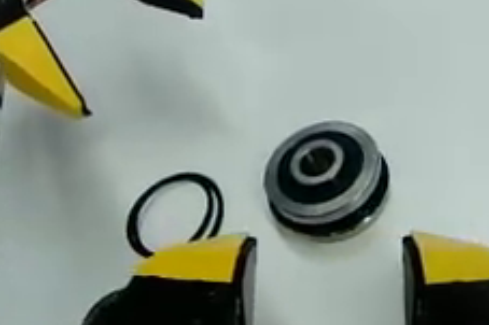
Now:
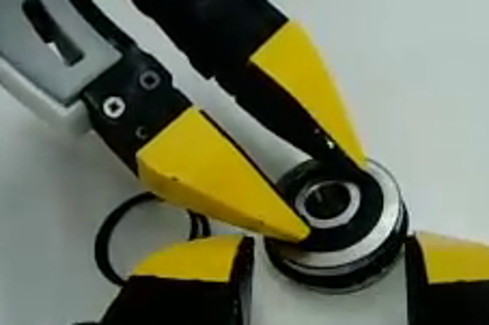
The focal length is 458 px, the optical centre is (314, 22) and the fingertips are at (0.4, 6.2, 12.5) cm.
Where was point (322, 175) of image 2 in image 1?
[311, 140]
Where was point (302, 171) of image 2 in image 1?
[295, 139]
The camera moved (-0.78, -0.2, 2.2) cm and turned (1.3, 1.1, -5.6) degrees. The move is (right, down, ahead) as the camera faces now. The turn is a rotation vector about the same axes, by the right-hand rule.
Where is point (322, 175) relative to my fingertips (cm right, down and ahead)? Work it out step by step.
Match in image 1: (311, 140)
Lens distortion: too large to triangulate
Depth: about 13.3 cm
Right of the camera: about 0.2 cm
Down from the camera: about 4.6 cm
From the fingertips = (right, down, depth) - fingertips = (0.2, 4.6, 13.3) - (0.4, 6.2, 12.5) = (-0.2, -1.6, 0.8) cm
Between the fingers? maybe
